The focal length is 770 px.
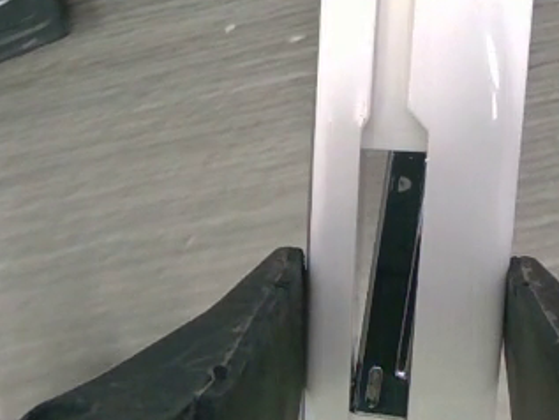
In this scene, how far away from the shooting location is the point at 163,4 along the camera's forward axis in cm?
25.2

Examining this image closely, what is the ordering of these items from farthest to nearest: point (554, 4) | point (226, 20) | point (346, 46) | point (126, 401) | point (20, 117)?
1. point (20, 117)
2. point (226, 20)
3. point (554, 4)
4. point (346, 46)
5. point (126, 401)

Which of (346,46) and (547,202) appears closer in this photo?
(346,46)

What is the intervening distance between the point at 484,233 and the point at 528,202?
11.3 cm

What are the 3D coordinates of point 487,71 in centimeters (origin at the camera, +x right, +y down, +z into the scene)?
(3.5, -2.3, 12.3)

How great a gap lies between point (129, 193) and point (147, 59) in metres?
0.045

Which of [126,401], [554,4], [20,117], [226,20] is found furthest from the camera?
[20,117]

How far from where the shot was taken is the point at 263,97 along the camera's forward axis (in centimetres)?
24.9

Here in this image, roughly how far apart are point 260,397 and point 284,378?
0.020 metres

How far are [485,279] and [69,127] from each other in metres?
0.176

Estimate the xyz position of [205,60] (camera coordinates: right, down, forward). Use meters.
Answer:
(-0.023, -0.048, 0.252)

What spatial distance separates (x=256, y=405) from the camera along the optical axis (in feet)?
0.343

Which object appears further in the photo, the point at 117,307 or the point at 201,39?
the point at 117,307

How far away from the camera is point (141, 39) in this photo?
10.08 inches

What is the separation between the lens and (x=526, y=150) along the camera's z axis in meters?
0.230

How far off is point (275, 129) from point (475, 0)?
13.1cm

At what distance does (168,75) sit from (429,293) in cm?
14.9

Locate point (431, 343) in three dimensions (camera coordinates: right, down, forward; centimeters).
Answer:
(2.7, 2.4, 13.4)

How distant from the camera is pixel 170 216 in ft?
0.863

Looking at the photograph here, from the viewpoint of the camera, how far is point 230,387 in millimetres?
90

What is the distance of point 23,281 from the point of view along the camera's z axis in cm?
28.0

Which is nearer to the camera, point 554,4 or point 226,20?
point 554,4

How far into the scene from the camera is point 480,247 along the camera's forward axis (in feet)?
0.422
